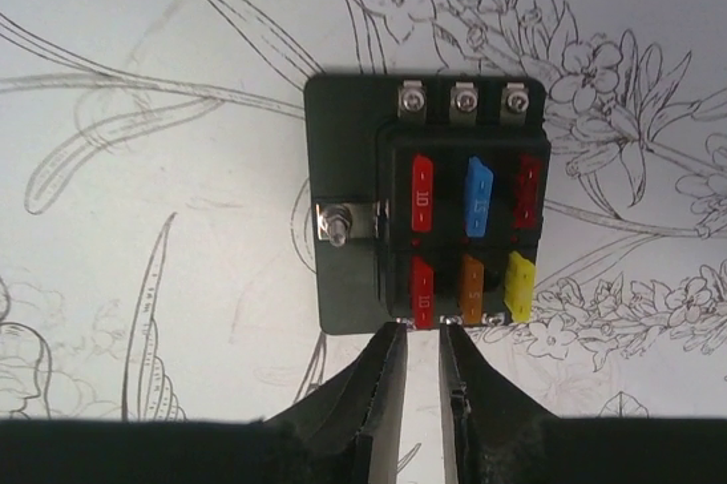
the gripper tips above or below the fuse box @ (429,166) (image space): below
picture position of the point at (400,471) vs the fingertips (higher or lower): lower
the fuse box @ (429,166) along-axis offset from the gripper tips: 0.03m
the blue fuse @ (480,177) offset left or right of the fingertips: right by 0.02m
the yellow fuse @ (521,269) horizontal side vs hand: right
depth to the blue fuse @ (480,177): 0.14m
